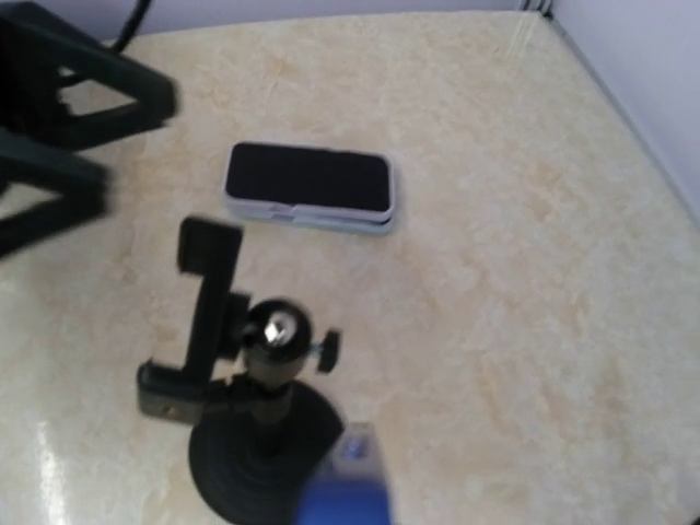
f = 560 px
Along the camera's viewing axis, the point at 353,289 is 0.467 meters out.
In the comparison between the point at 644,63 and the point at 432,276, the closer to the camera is the point at 432,276.
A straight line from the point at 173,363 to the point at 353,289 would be 0.158 meters long.
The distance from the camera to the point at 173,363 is 0.411 meters.
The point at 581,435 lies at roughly 0.422 meters from the camera.
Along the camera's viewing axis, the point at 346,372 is 0.427 meters out.
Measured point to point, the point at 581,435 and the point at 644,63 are 0.479 meters apart.
